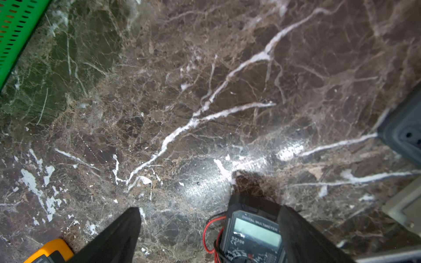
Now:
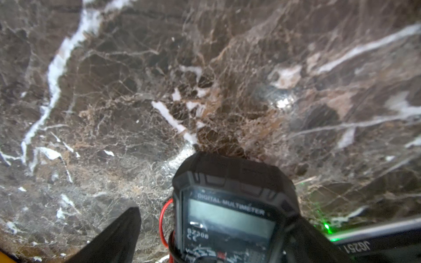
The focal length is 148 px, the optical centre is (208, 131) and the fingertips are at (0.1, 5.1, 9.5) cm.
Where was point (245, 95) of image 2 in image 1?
[264, 161]
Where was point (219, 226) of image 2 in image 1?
[251, 236]
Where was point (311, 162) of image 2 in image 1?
[304, 204]
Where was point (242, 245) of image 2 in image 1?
[263, 249]
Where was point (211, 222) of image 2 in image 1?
[247, 233]
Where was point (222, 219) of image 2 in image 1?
[253, 232]
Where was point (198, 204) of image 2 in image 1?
[241, 221]
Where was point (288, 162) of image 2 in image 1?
[289, 202]
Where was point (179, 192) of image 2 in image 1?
[232, 213]
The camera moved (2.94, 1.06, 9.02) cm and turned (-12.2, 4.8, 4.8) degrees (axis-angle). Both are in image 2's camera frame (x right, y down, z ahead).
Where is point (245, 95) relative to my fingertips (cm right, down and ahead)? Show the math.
In image 1: (264, 161)
Lens distortion: small, but non-square pixels can throw off triangulation
Depth by eye: about 8.9 cm
Right of the camera = (x - centre x) * depth / focal length = (245 - 208) * 8.9 / 148 = 2.2 cm
Down from the camera = (y - centre y) * depth / focal length = (95 - 131) * 8.9 / 148 = -2.2 cm
From the fingertips = (right, down, depth) - fingertips = (2.2, -2.2, 8.9) - (0.1, 5.1, 9.5) = (2.1, -7.3, -0.6) cm
Between the fingers? no
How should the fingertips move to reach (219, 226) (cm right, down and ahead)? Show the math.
In image 1: (251, 236)
Lens distortion: small, but non-square pixels can throw off triangulation
Depth by eye: about 8.1 cm
Right of the camera: about 0.6 cm
Down from the camera: about 4.8 cm
From the fingertips = (right, down, depth) - fingertips = (0.6, 4.8, 8.1) - (0.1, 5.1, 9.5) = (0.5, -0.3, -1.4) cm
Between the fingers? yes
